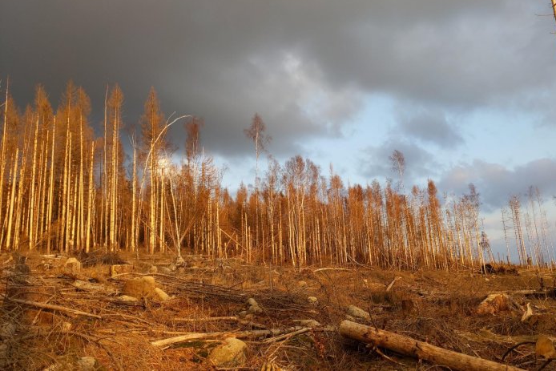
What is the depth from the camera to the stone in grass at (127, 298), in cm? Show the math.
Edge pixels: (117, 297), (138, 300)
Physical size across the view ≈ 40.3 cm
Apparent size = √((138 - 117)² + (300 - 297)²) = 21 px
Focal length ≈ 380 px
Distance = focal length × physical size / apparent size = 380 × 40.3 / 21 = 729.2 cm
